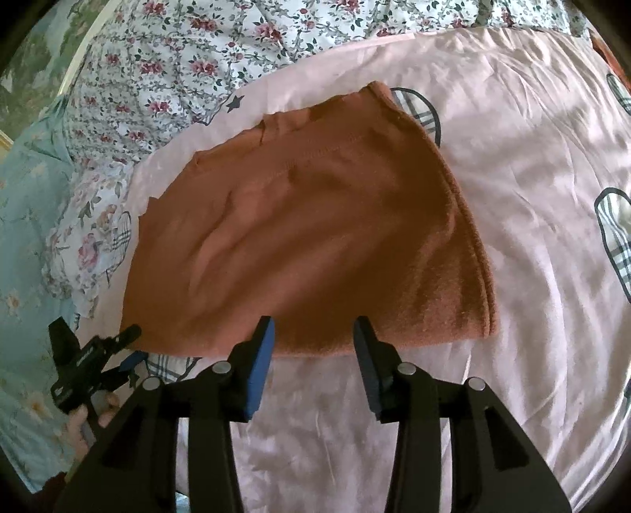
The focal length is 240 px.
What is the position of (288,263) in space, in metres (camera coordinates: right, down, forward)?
(-0.021, 0.003, 0.208)

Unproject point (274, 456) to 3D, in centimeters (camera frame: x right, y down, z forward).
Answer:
(-3.4, 17.4, 16.1)

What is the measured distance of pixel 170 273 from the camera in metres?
0.267

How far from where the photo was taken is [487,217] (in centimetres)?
14.9

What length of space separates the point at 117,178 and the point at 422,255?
29.41 inches

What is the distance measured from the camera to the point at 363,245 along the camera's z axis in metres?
0.191

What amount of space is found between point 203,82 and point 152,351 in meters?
0.475

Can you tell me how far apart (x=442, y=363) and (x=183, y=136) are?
0.574m

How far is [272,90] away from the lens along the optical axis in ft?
1.088

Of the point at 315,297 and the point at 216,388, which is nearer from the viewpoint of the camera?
the point at 216,388

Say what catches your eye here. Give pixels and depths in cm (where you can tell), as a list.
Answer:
- rust-orange garment (308, 236): 21.8 cm
- pink bedsheet (532, 177)

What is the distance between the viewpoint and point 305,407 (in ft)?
0.558

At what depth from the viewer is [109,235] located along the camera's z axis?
0.495 m

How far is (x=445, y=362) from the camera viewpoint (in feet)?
0.427

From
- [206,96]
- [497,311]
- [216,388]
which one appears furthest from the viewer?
[206,96]

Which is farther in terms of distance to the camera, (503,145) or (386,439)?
(503,145)

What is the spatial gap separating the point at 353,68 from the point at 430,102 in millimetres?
162

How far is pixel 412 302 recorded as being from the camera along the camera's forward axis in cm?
14.7
